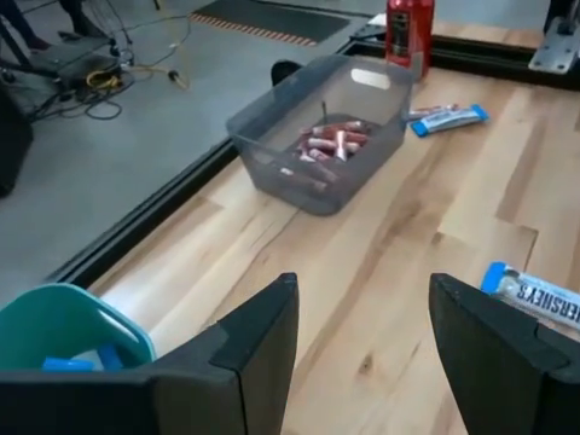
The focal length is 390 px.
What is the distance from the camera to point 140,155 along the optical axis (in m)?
2.143

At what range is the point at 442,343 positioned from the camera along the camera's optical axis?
0.302ft

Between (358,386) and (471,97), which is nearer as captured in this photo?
(358,386)

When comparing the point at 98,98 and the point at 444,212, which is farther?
the point at 98,98

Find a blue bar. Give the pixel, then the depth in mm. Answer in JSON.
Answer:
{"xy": [544, 301], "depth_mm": 295}

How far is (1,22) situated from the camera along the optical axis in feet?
9.112

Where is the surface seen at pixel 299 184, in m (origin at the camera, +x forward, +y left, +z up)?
(0.397, -0.010, 0.033)

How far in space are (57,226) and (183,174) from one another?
162.0cm

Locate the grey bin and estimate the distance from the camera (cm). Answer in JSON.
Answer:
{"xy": [326, 138], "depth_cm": 48.9}

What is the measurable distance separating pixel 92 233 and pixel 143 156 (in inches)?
21.49

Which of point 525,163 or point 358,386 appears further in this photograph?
point 525,163

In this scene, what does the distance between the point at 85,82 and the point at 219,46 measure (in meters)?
0.960

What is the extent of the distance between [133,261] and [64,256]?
4.832ft

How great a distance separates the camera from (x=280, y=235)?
41.1cm

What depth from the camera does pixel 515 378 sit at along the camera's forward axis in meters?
0.062

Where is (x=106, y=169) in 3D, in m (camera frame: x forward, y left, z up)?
(2.091, 0.924, 0.242)

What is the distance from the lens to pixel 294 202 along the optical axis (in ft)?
1.409

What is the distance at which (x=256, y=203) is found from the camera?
17.73 inches

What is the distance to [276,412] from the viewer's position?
8.1 cm
